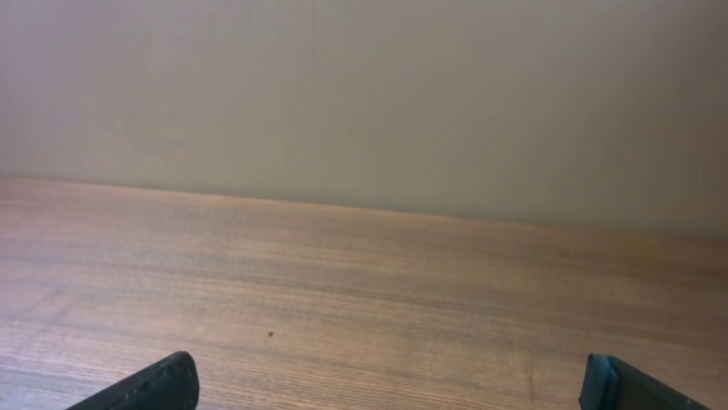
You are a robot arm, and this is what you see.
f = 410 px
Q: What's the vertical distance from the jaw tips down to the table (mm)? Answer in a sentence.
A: The drop is 188 millimeters.
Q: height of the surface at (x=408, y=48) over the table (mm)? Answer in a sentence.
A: Its height is 237 millimeters.
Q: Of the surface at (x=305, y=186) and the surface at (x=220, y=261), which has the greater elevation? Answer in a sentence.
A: It's the surface at (x=305, y=186).
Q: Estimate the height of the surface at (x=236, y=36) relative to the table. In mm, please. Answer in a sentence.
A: It's 244 millimeters up.
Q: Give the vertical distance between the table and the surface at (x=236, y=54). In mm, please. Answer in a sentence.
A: It's 219 millimeters up.
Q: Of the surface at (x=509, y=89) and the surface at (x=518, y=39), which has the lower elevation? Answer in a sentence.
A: The surface at (x=509, y=89) is lower.
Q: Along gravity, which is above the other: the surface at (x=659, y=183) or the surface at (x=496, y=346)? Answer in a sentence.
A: It's the surface at (x=659, y=183).
